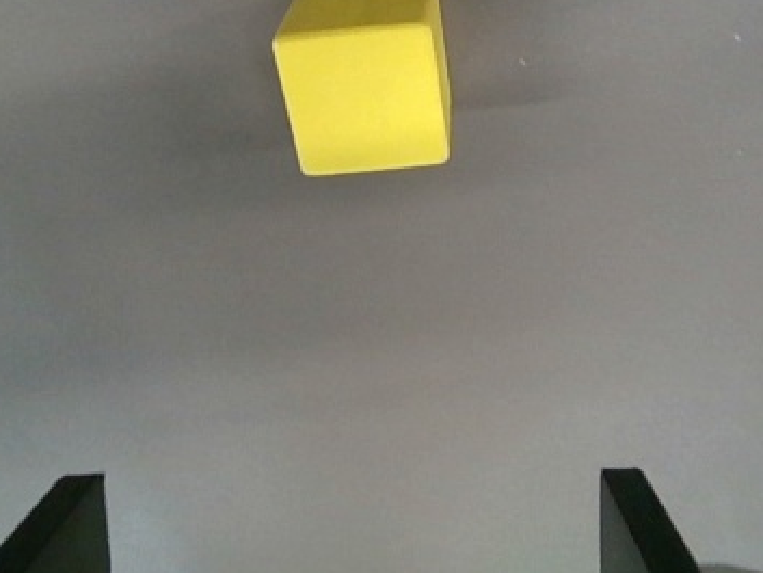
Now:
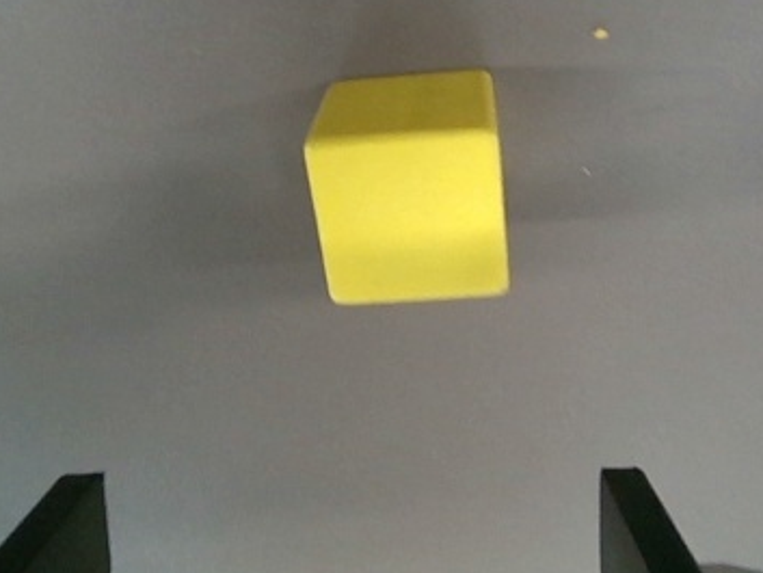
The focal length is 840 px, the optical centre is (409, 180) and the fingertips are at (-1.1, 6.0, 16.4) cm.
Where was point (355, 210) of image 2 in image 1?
[318, 97]
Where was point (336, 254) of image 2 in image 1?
[304, 134]
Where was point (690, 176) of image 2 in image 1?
[613, 65]
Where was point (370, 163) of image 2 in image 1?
[328, 56]
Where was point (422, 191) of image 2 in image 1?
[373, 79]
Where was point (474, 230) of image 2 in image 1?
[419, 111]
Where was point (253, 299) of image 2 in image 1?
[241, 180]
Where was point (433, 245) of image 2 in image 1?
[384, 123]
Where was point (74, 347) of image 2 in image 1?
[91, 228]
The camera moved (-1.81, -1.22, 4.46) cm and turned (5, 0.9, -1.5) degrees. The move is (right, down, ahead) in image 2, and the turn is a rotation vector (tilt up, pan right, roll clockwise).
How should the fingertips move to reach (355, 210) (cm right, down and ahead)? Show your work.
Match in image 1: (318, 97)
Lens distortion: small
Without the rotation = (318, 97) rotated by (-5, -0.9, 1.5) degrees = (306, 168)
Disparity in x = 306 − 355 = -49 px
Pixels from centre = 306 − 409 = -103 px
Depth = (focal length × move right − pixels from centre × move ahead) ÷ disparity = (840 × (-1.81) − (-103) × 4.46) ÷ (-49) = (-1520.4 − (-459.38)) ÷ (-49) = -1061.02 ÷ (-49) = 21.7 cm
Right of the camera = (x − centre x) × depth ÷ focal length = (355 − 409) × 21.7 ÷ 840 = -1.4 cm
Down from the camera = (y − centre y) × depth ÷ focal length = (210 − 180) × 21.7 ÷ 840 = 0.8 cm
From the fingertips = (right, down, depth) − fingertips = (-1.4, 0.8, 21.7) − (-1.1, 6.0, 16.4) = (-0.3, -5.2, 5.3) cm
Between the fingers? no
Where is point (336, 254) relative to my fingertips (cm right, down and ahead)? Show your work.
Match in image 1: (304, 134)
Lens distortion: small
Without the rotation = (304, 134) rotated by (-5, -0.9, 1.5) degrees = (291, 204)
Disparity in y = 204 − 254 = -50 px
Pixels from centre = 204 − 180 = 24 px
Depth = (focal length × move down − pixels from centre × move ahead) ÷ disparity = (840 × (-1.22) − 24 × 4.46) ÷ (-50) = (-1024.8 − 107.04) ÷ (-50) = -1131.84 ÷ (-50) = 22.6 cm
Right of the camera = (x − centre x) × depth ÷ focal length = (336 − 409) × 22.6 ÷ 840 = -2.0 cm
Down from the camera = (y − centre y) × depth ÷ focal length = (254 − 180) × 22.6 ÷ 840 = 2.0 cm
From the fingertips = (right, down, depth) − fingertips = (-2.0, 2.0, 22.6) − (-1.1, 6.0, 16.4) = (-0.9, -4.0, 6.2) cm
Between the fingers? no
